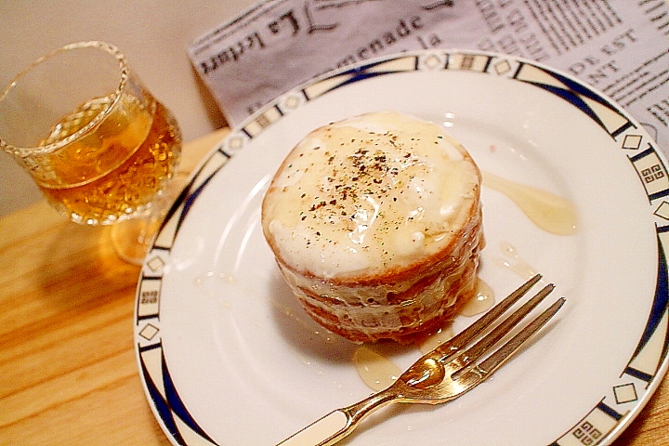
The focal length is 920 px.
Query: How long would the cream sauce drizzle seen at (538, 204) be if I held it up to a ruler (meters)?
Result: close to 0.040 m
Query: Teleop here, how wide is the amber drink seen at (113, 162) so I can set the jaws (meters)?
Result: 0.058 m or so.
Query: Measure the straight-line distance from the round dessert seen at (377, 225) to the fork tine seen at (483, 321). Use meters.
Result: I get 0.049 m.
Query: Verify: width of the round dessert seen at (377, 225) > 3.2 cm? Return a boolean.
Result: true
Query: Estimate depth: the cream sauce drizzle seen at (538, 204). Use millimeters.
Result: Estimated at 342 mm.
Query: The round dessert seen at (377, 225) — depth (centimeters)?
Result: Roughly 29.8 cm from the viewpoint.
